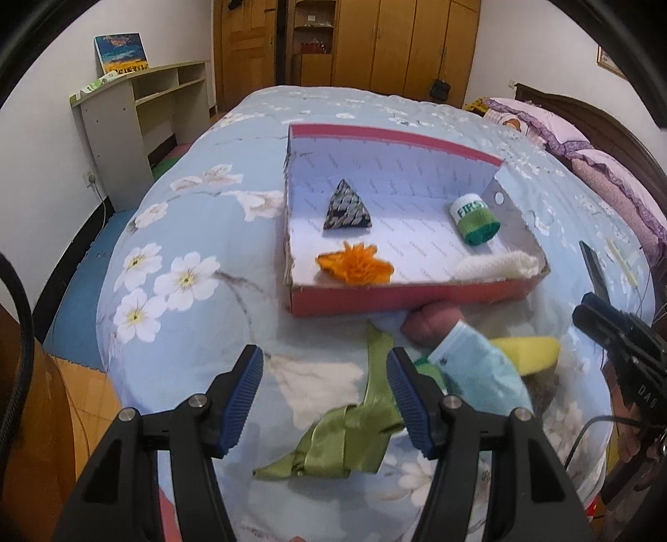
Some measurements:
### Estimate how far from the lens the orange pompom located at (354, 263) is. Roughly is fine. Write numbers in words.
Seven inches

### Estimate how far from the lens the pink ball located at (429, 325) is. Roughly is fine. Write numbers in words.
Seven inches

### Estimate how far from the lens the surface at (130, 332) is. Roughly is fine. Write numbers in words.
Seven inches

